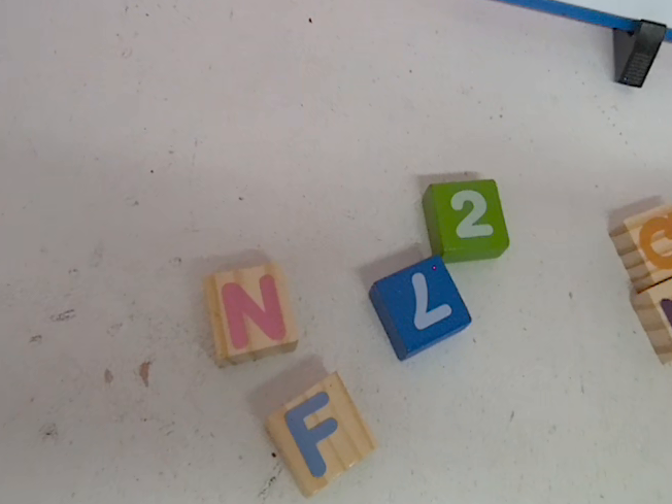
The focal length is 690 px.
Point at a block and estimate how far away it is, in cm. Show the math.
Pixel: (420, 308)
Edges: (382, 324), (457, 289)
Apparent size = √((457 − 382)² + (324 − 289)²) = 83 px
Real size ≈ 3.2 cm
Distance = focal length × real size ÷ apparent size = 690 × 3.2 ÷ 83 = 26.6 cm
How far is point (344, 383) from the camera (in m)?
0.263
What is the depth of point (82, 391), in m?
0.241
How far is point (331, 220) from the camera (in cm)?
28.6
